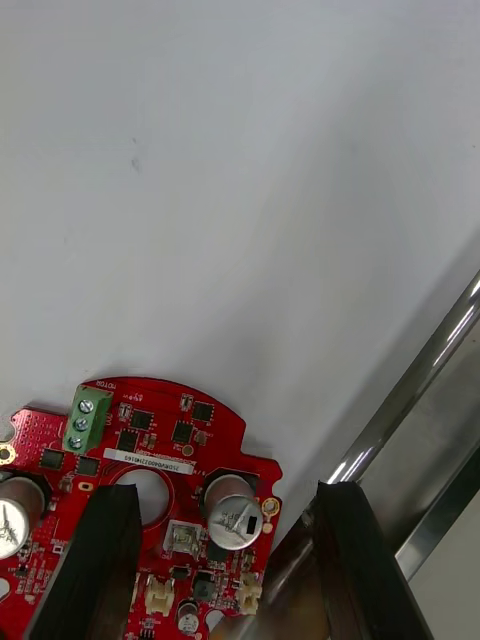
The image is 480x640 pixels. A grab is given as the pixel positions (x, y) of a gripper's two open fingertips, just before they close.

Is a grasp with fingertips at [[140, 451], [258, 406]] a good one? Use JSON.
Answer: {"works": false, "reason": "misses"}

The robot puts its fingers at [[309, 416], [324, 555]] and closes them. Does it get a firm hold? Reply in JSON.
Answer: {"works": false, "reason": "misses"}

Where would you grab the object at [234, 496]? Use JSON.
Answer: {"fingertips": [[169, 529], [284, 477]]}

